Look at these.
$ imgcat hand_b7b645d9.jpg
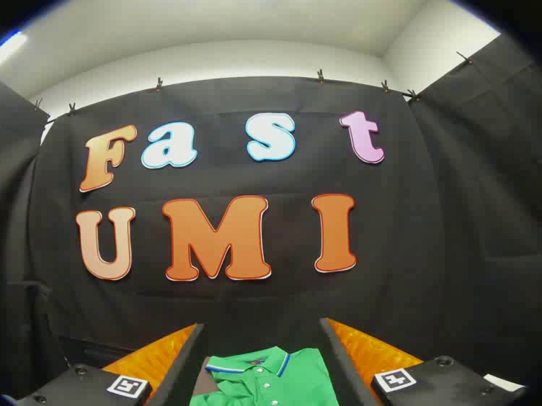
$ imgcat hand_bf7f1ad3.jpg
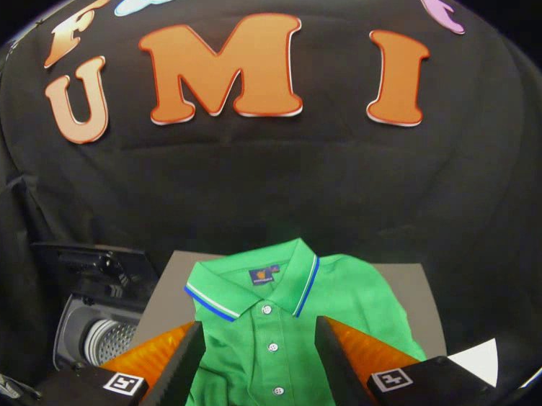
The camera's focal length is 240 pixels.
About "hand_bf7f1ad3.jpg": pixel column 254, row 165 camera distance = 624mm
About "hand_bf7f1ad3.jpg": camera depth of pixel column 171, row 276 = 299mm
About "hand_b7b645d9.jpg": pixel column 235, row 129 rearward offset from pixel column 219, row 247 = 124mm
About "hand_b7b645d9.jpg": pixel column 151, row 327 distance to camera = 698mm
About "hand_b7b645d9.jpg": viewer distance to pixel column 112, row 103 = 960mm
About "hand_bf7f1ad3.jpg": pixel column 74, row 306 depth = 452mm
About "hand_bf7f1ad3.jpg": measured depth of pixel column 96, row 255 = 342mm
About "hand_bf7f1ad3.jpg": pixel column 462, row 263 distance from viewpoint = 732mm
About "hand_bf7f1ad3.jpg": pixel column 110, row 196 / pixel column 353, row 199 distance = 829mm
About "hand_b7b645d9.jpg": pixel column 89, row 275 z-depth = 733mm
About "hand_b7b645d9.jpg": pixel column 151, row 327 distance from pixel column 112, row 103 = 1279mm
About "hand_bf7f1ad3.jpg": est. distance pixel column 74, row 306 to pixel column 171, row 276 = 519mm
